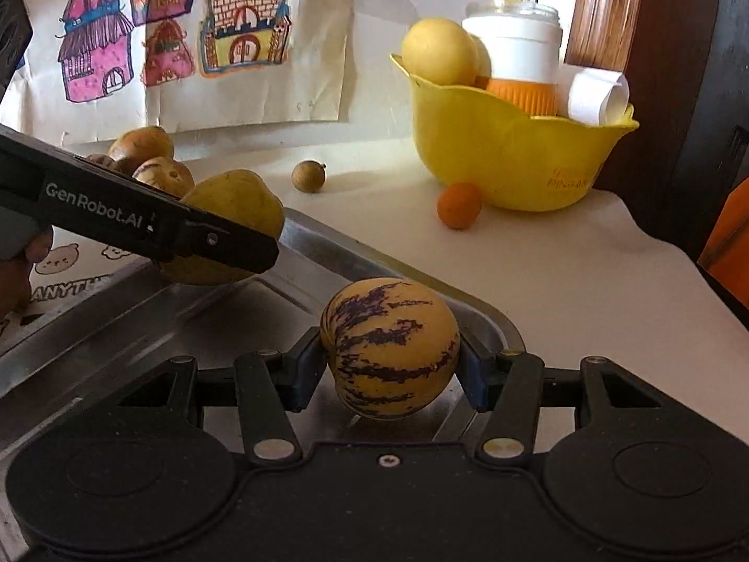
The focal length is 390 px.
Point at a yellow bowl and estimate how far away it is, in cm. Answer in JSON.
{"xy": [526, 163], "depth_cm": 25.6}
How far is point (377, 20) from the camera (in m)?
0.34
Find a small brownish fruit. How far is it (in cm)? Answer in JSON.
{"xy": [142, 144], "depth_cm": 25.9}
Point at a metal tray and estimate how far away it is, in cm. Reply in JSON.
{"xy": [84, 350], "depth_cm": 15.3}
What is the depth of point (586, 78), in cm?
28.1
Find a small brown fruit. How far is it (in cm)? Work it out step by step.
Pixel: (307, 174)
Edges: (304, 192), (312, 161)
Size in pixels = √((312 − 304)² + (192 − 161)²) = 32 px
True size ≈ 2.5 cm
Depth = focal length × true size ÷ size in pixels = 390 × 2.5 ÷ 32 = 30.5 cm
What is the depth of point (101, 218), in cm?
9.1
